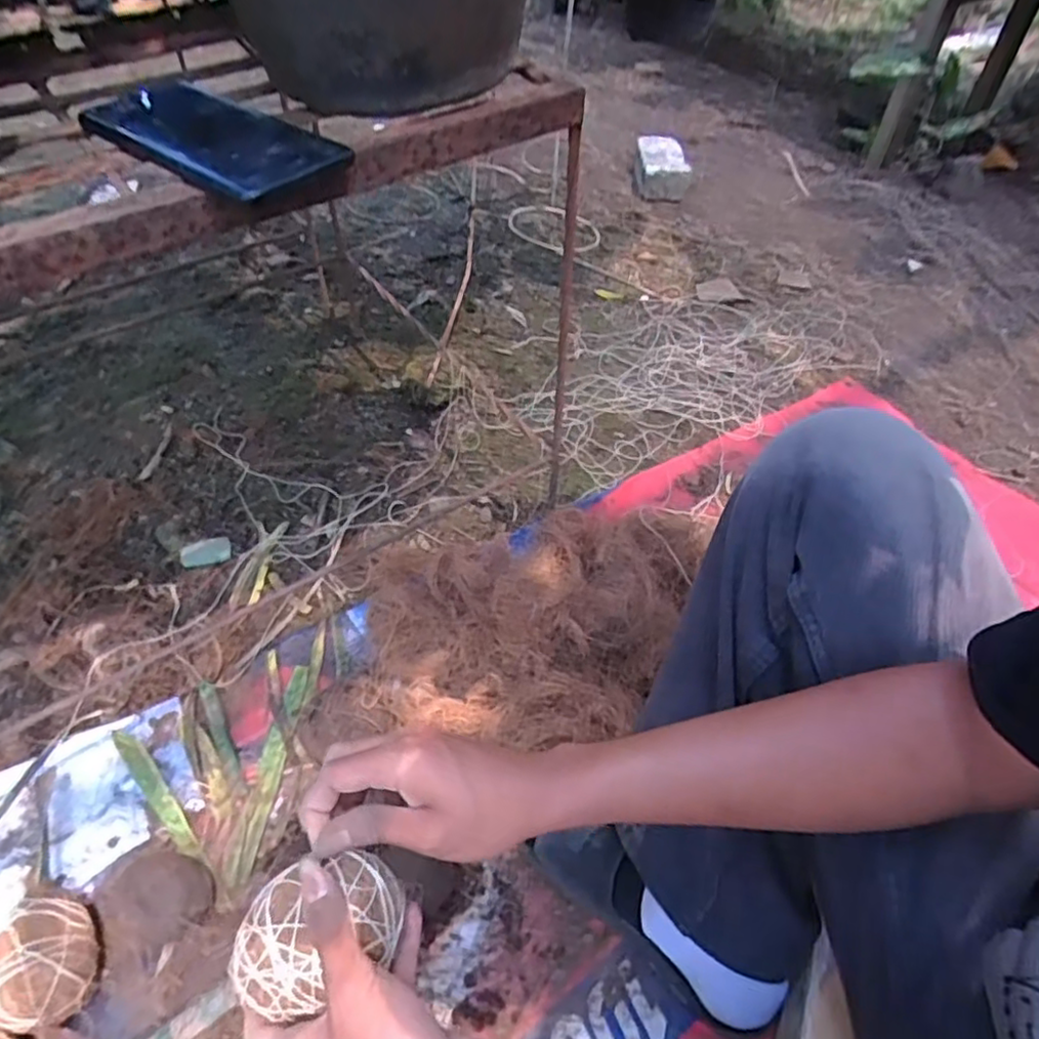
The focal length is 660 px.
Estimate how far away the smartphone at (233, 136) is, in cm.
37.1
